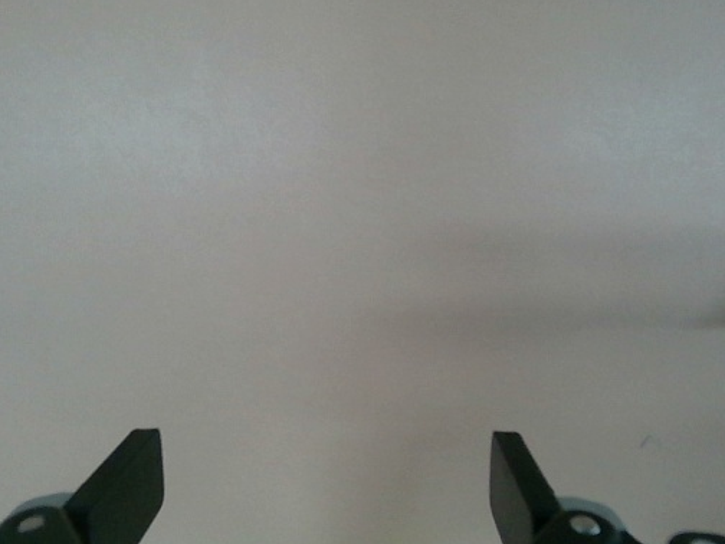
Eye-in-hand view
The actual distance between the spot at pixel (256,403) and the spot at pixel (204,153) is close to 29.6 cm.
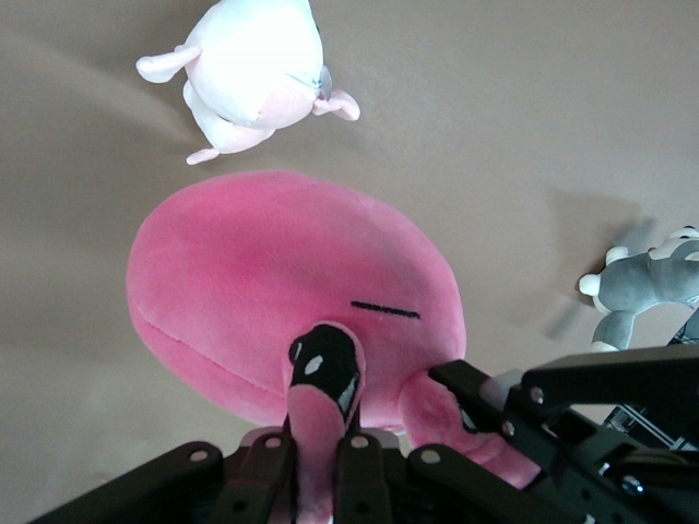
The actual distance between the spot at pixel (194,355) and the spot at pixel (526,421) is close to 13.2 cm.
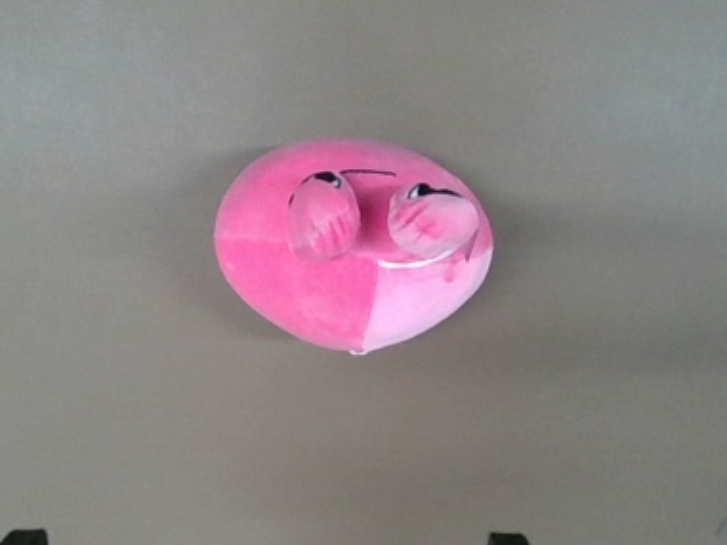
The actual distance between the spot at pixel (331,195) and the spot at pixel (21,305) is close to 32.0 cm.
